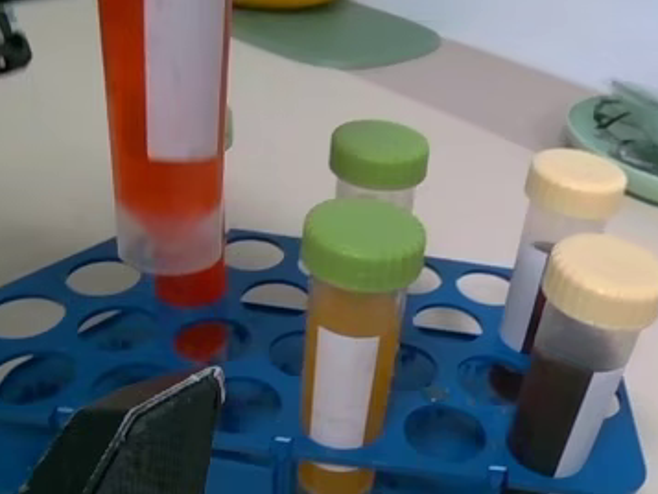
gripper aperture needed for the green cap seen at (362, 244) in inches? Answer: Approx. 1.3 inches.
